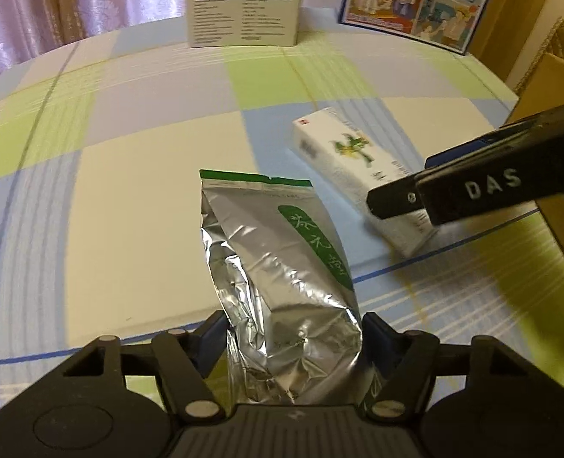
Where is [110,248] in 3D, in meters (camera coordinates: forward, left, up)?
(0.187, 0.112, -0.012)

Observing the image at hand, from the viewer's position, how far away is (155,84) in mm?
284

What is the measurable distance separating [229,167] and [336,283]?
136mm

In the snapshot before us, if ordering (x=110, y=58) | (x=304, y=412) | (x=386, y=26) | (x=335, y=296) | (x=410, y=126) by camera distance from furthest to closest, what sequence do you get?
(x=386, y=26), (x=110, y=58), (x=410, y=126), (x=335, y=296), (x=304, y=412)

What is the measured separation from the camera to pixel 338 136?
0.707 ft

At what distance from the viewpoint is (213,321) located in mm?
123

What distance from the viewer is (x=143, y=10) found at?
94.7 centimetres

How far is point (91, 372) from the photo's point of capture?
0.247 ft

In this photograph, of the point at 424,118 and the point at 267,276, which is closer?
the point at 267,276

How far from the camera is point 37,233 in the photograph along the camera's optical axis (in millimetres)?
186

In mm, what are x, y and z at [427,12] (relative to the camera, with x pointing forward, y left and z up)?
(368, -216, 335)

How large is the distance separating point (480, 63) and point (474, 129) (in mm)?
246

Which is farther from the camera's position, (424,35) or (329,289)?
(424,35)

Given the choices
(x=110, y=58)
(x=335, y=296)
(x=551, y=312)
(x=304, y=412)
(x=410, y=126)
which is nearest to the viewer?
(x=304, y=412)

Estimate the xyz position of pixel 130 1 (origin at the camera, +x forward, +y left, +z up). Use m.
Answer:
(0.886, 0.587, 0.873)

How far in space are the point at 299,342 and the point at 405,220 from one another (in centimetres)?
11.0

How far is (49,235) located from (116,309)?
3.32 inches

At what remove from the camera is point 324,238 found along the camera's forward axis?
14.5 cm

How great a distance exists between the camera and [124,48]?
329 mm

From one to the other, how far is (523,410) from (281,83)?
314 mm

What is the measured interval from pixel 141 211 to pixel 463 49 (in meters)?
0.530

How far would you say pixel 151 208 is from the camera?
0.206 metres
